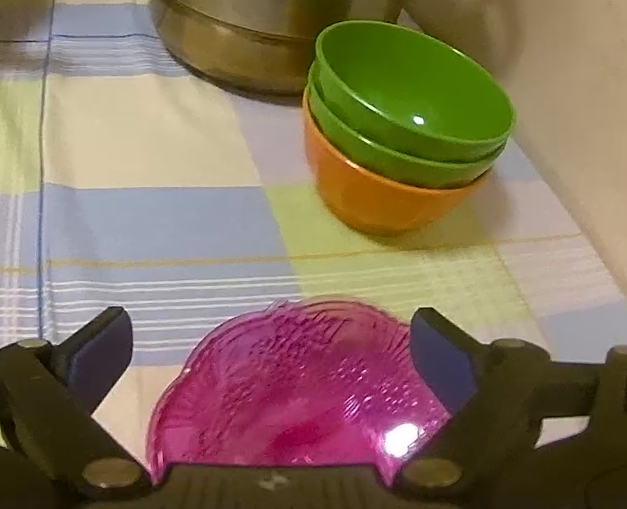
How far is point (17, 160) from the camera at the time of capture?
0.37 meters

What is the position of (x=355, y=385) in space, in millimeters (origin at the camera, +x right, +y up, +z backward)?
(24, -74, -302)

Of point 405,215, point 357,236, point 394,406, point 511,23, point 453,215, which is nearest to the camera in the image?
point 394,406

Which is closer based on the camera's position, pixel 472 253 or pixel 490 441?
pixel 490 441

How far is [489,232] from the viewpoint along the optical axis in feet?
1.46

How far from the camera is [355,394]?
0.30m

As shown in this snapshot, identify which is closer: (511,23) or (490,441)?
(490,441)

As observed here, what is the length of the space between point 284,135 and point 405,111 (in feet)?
0.34

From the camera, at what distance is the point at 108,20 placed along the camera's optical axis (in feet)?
1.69

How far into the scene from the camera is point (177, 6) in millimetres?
427

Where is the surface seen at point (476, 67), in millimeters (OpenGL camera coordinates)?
(127, 140, -391)

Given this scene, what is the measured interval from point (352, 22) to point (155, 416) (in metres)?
0.30

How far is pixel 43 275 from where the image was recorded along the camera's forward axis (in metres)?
0.32

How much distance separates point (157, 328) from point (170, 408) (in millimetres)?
85

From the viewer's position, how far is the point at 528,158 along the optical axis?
0.54 m

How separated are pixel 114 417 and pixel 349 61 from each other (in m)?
0.30

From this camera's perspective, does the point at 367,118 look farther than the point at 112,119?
No

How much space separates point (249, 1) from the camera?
1.303 ft

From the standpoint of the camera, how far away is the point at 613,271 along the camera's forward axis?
0.45m

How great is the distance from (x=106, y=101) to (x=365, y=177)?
0.24 meters

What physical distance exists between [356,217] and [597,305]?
0.22 meters

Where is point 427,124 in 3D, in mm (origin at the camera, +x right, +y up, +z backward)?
(94, 104, -431)

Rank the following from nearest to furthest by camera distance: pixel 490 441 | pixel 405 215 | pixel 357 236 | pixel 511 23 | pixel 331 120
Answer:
pixel 490 441 < pixel 331 120 < pixel 405 215 < pixel 357 236 < pixel 511 23
